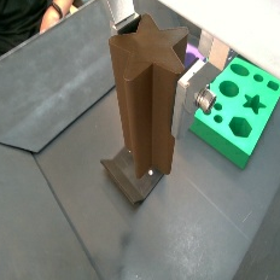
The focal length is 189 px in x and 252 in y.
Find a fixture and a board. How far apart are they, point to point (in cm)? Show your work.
Fixture: at (130, 178), depth ≈ 46.1 cm
Board: at (237, 112), depth ≈ 47.0 cm
Gap in the image plane ≈ 29.2 cm
Depth gap = 47.0 - 46.1 = 0.9 cm
Straight-line distance = √(gap in the image plane² + depth gap²) = √(29.2² + 0.9²) = 29.2 cm
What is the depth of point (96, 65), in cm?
60.8
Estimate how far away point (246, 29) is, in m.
0.07
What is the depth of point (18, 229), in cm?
35.3
